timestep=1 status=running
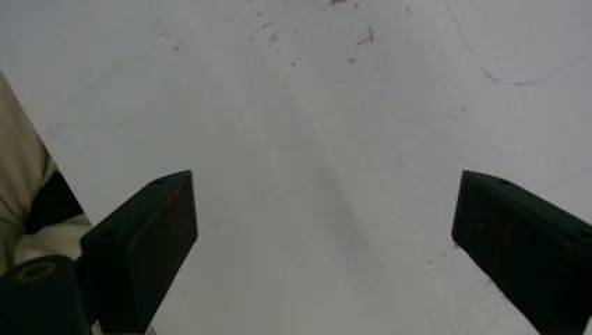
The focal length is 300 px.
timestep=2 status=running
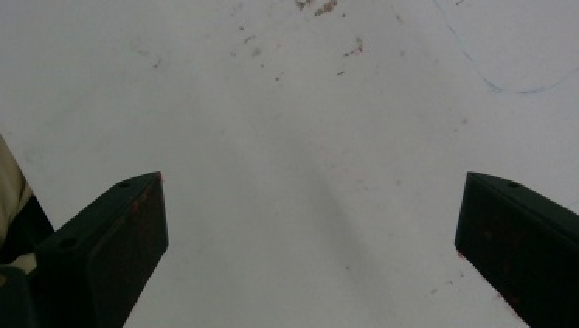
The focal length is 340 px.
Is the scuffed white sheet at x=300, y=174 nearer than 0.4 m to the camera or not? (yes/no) yes
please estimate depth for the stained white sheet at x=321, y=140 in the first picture It's roughly 0.215 m from the lens.
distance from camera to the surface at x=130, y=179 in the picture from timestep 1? Roughly 0.224 m.
